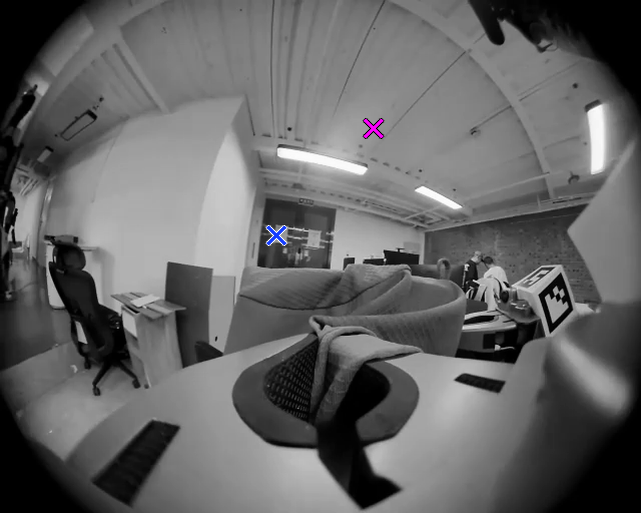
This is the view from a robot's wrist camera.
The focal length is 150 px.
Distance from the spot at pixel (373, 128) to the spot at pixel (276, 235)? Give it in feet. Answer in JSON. {"estimate_ft": 10.2}
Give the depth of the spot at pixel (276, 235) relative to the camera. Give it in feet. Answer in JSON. {"estimate_ft": 12.6}
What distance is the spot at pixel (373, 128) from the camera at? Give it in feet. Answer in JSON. {"estimate_ft": 5.0}
